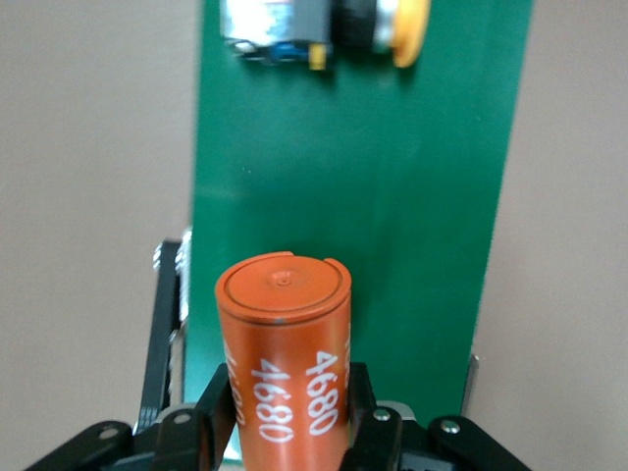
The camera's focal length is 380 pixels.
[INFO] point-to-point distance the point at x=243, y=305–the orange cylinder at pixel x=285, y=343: 1.7 cm
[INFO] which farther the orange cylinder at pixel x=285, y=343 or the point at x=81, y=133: The point at x=81, y=133
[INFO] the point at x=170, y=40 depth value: 23.6 cm
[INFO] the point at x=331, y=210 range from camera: 18.6 cm
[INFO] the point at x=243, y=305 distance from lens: 11.2 cm
